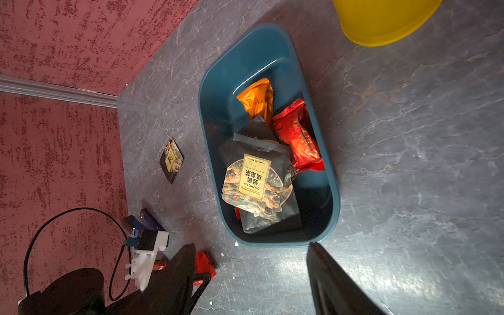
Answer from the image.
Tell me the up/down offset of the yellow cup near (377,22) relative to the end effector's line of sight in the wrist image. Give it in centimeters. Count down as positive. -11.6
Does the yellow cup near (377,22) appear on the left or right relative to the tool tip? right
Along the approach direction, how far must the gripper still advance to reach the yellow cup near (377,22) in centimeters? 13.3
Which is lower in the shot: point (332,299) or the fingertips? point (332,299)
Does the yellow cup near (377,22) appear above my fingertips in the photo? yes
